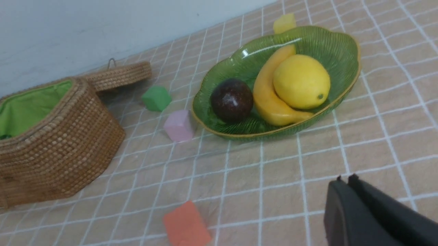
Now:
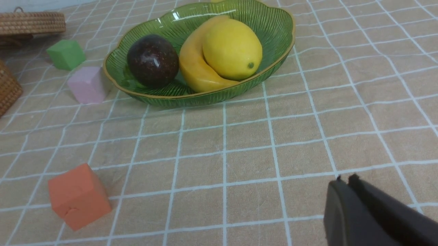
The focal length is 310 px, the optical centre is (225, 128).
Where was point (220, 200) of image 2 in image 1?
[304, 228]
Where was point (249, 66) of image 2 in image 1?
[318, 97]
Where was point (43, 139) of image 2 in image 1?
[150, 176]
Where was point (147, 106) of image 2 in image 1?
[229, 141]
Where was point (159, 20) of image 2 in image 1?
[231, 59]
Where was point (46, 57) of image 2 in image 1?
[138, 100]
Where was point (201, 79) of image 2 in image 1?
[274, 113]
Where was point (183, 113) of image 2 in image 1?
[261, 145]
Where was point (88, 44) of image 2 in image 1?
[171, 85]
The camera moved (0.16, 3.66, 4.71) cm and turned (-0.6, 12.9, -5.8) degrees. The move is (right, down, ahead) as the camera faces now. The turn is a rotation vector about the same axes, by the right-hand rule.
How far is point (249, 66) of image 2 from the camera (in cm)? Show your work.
Same point in image 1: (318, 97)
Lens distortion: small
Without the rotation = (318, 97) rotated by (0.6, -12.9, 5.8) degrees = (248, 101)
Disparity in y = 101 - 66 = 35 px
Pixels from centre = 101 - 128 = -27 px
Depth = (focal length × move down - pixels from centre × move ahead) / disparity = (310 × 3.66 - (-27) × 4.71) / 35 = (1134.6 - (-127.17)) / 35 = 1261.77 / 35 = 36.1 cm
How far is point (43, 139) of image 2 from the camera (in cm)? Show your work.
Same point in image 1: (150, 176)
Lens distortion: small
Without the rotation = (150, 176) rotated by (0.6, -12.9, 5.8) degrees = (66, 164)
Disparity in y = 164 - 139 = 25 px
Pixels from centre = 164 - 128 = 36 px
Depth = (focal length × move down - pixels from centre × move ahead) / disparity = (310 × 3.66 - 36 × 4.71) / 25 = (1134.6 - 169.56) / 25 = 965.04 / 25 = 38.6 cm
